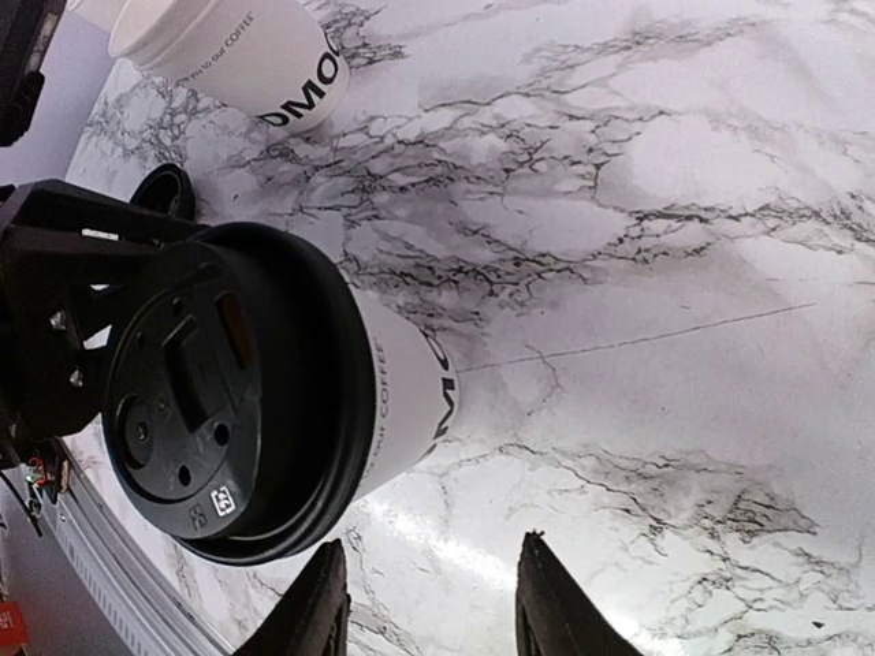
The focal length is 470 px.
Question: How far in front of the tool tip does the cup @ (260, 55) sit along the approach axis, ignoring sideways offset?
Answer: About 7.0 in

Question: Which direction, left or right, aligns the end effector with the cup @ (260, 55)?
Answer: Left

Question: Before grasping, in my camera's picture, do I need to go up or down to point straight at the cup @ (260, 55)?
Answer: Up

